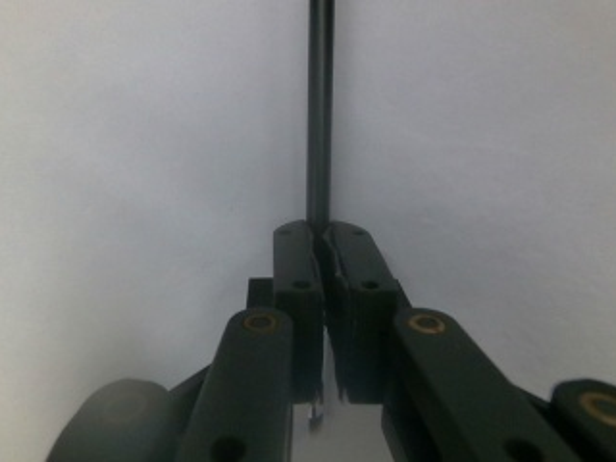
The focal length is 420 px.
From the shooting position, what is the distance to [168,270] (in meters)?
0.118

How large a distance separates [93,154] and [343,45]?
0.246ft

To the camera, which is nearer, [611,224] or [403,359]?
[403,359]

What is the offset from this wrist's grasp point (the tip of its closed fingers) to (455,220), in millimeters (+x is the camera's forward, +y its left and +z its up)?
(0, -37, 9)

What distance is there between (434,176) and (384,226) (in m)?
0.018

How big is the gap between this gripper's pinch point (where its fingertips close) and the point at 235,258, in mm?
22

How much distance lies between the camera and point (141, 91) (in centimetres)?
11.2

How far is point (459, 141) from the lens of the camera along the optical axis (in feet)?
0.362

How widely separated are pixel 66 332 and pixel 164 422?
0.294ft

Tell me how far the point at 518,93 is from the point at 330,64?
4.8 centimetres

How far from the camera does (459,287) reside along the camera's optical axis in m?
0.115

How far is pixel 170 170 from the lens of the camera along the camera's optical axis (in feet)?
0.375

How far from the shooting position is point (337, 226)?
10.0 centimetres

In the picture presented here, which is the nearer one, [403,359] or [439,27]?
[403,359]

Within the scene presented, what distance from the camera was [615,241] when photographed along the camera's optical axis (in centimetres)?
11.2

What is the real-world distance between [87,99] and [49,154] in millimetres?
20

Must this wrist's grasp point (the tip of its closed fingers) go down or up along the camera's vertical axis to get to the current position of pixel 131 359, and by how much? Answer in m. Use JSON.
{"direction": "down", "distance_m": 0.032}

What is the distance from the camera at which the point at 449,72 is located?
0.355 feet

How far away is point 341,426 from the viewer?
10.2 cm

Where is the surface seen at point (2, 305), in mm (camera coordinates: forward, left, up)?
(122, 94, -23)

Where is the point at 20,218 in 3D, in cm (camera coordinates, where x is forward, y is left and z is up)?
(11.8, 8.6, 0.4)

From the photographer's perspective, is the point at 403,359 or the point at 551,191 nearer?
the point at 403,359

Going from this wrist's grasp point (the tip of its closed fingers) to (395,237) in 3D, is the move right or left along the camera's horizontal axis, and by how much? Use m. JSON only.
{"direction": "right", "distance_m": 0.022}

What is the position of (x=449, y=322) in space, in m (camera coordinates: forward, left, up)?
(0.071, -0.023, -0.015)

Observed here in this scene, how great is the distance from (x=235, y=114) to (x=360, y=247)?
0.171 feet
